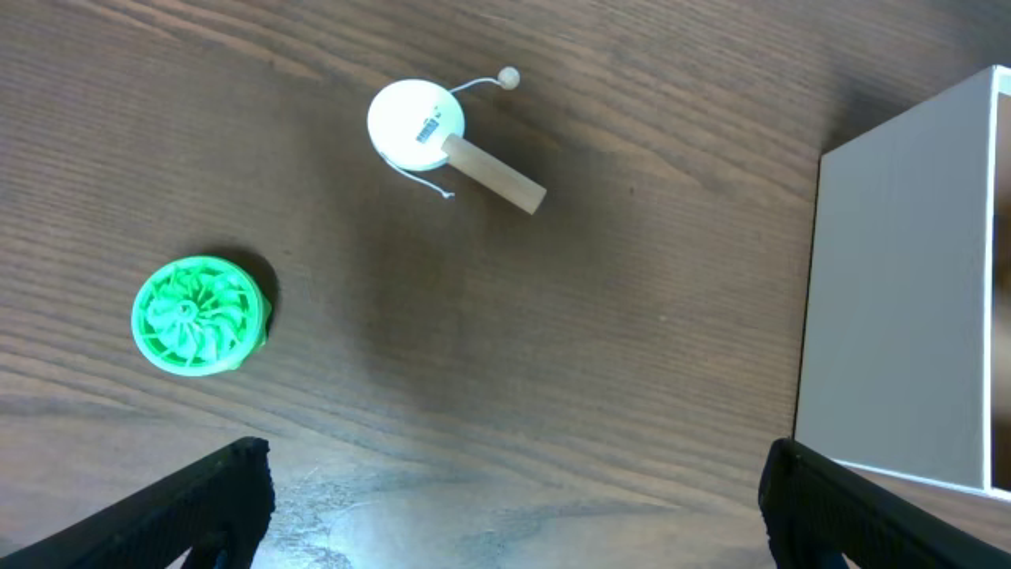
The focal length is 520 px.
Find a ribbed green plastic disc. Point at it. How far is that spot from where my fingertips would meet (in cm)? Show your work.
Where the fingertips would meet: pixel (504, 467), depth ~ 9.5 cm
Ribbed green plastic disc: pixel (201, 307), depth ~ 21.9 cm
Ahead = object depth - fingertip depth = 21.9 - 9.5 = 12.4 cm
Right of the fingertips ~ -13.1 cm
Down from the fingertips ~ -2.5 cm
Distance = sqrt(ahead**2 + right**2 + down**2) = sqrt(12.4**2 + (-13.1)**2 + (-2.5)**2) = 18.2 cm
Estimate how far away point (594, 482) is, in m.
0.26
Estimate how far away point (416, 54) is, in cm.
28.2
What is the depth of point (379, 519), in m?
0.24
